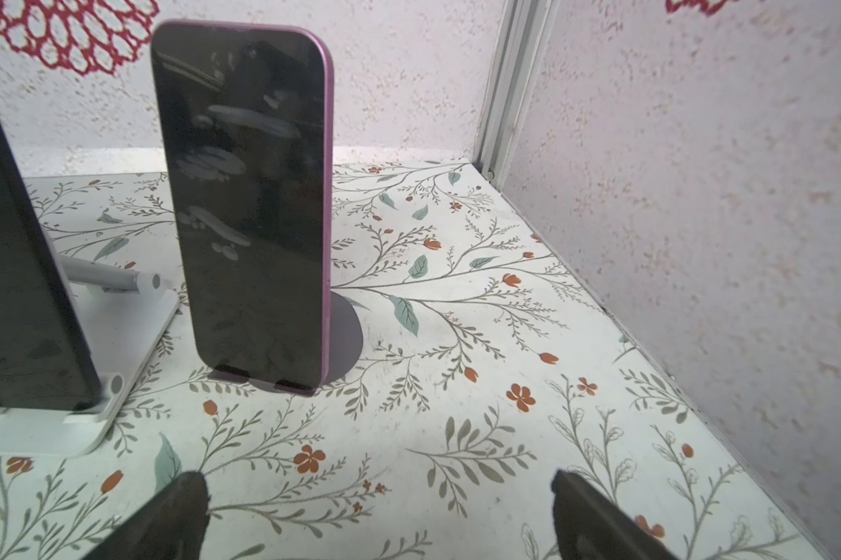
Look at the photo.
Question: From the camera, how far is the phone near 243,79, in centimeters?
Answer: 13.1 centimeters

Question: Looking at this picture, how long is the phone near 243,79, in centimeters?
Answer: 15.1 centimeters

